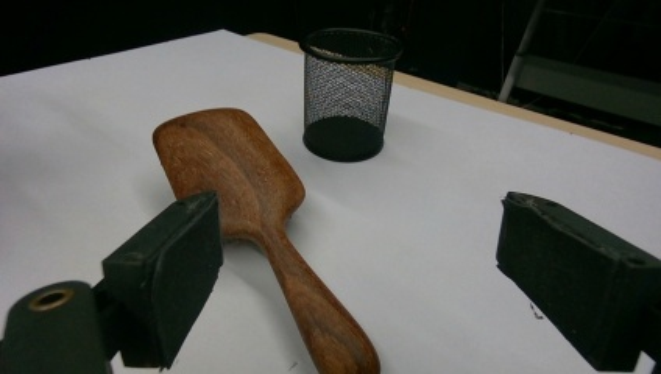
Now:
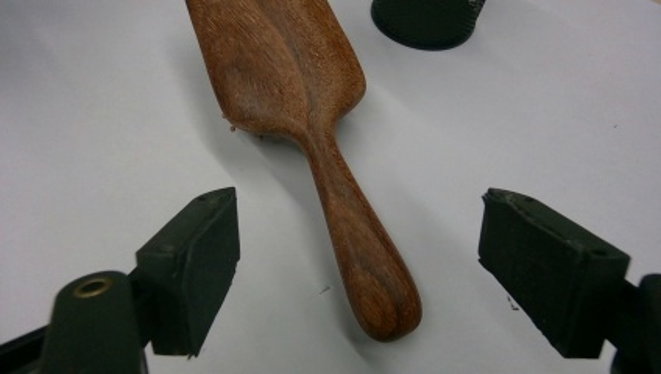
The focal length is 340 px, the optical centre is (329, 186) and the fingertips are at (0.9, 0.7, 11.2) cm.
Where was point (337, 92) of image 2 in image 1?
[282, 197]
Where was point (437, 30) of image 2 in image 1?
[356, 146]
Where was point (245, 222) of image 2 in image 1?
[214, 318]
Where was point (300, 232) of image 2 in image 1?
[264, 318]
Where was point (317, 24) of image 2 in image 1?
[261, 151]
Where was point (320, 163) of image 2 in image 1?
[275, 252]
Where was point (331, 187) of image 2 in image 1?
[286, 270]
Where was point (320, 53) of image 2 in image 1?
[265, 171]
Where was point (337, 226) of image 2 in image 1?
[296, 300]
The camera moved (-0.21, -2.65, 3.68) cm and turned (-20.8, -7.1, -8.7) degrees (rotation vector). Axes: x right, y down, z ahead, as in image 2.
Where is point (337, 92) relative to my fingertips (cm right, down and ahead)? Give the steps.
Match in image 1: (282, 197)
Lens distortion: small
Without the rotation = (282, 197) rotated by (20.8, 7.1, 8.7) degrees = (332, 66)
Shift in y = 66 - 92 = -26 px
Pixels from centre = 66 - 186 = -120 px
Depth = (focal length * move down - pixels from centre * move ahead) / shift = (340 * (-2.65) - (-120) * 3.68) / (-26) = (-901 - (-441.6)) / (-26) = -459.4 / (-26) = 17.7 cm
Right of the camera = (x - centre x) * depth / focal length = (337 - 329) * 17.7 / 340 = 0.4 cm
Down from the camera = (y - centre y) * depth / focal length = (92 - 186) * 17.7 / 340 = -4.9 cm
From the fingertips = (right, down, depth) - fingertips = (0.4, -4.9, 17.7) - (0.9, 0.7, 11.2) = (-0.5, -5.6, 6.5) cm
Between the fingers? no
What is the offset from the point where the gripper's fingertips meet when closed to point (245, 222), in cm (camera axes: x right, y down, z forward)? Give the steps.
Match in image 1: (214, 318)
Lens distortion: small
Without the rotation = (214, 318) rotated by (20.8, 7.1, 8.7) degrees = (257, 173)
Shift in y = 173 - 222 = -49 px
Pixels from centre = 173 - 186 = -13 px
Depth = (focal length * move down - pixels from centre * move ahead) / shift = (340 * (-2.65) - (-13) * 3.68) / (-49) = (-901 - (-47.84)) / (-49) = -853.16 / (-49) = 17.4 cm
Right of the camera = (x - centre x) * depth / focal length = (245 - 329) * 17.4 / 340 = -4.3 cm
Down from the camera = (y - centre y) * depth / focal length = (222 - 186) * 17.4 / 340 = 1.8 cm
From the fingertips = (right, down, depth) - fingertips = (-4.3, 1.8, 17.4) - (0.9, 0.7, 11.2) = (-5.2, 1.1, 6.2) cm
Between the fingers? no
